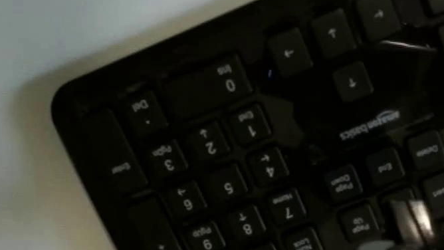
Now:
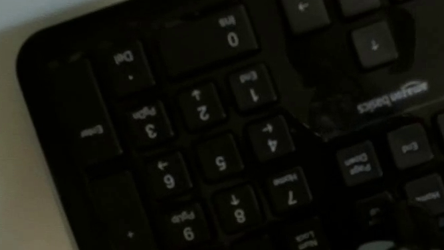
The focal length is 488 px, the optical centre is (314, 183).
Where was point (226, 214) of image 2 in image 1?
[236, 228]
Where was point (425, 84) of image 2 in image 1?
[397, 113]
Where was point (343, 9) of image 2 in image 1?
[324, 53]
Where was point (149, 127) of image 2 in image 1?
[167, 162]
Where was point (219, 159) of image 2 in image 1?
[227, 185]
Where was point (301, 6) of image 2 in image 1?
[287, 53]
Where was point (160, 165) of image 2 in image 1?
[179, 192]
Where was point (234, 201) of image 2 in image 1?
[242, 218]
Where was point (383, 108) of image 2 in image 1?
[362, 134]
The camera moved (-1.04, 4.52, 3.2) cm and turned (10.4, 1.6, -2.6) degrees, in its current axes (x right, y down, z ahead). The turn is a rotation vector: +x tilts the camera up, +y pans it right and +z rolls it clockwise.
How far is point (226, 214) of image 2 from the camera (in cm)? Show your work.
Match in image 1: (236, 228)
Lens distortion: small
Corrected for the turn = (236, 228) rotated by (-10.4, -1.6, 2.6) degrees = (215, 316)
Shift in y = 316 − 214 = 102 px
Pixels from centre = 316 − 183 = 133 px
Depth = (focal length × move down − pixels from centre × move ahead) ÷ shift = (488 × 4.52 − 133 × 3.2) ÷ 102 = (2205.76 − 425.6) ÷ 102 = 1780.16 ÷ 102 = 17.5 cm
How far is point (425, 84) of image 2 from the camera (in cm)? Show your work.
Match in image 1: (397, 113)
Lens distortion: small
Corrected for the turn = (397, 113) rotated by (-10.4, -1.6, 2.6) degrees = (383, 206)
Shift in y = 206 − 84 = 122 px
Pixels from centre = 206 − 183 = 23 px
Depth = (focal length × move down − pixels from centre × move ahead) ÷ shift = (488 × 4.52 − 23 × 3.2) ÷ 122 = (2205.76 − 73.6) ÷ 122 = 2132.16 ÷ 122 = 17.5 cm
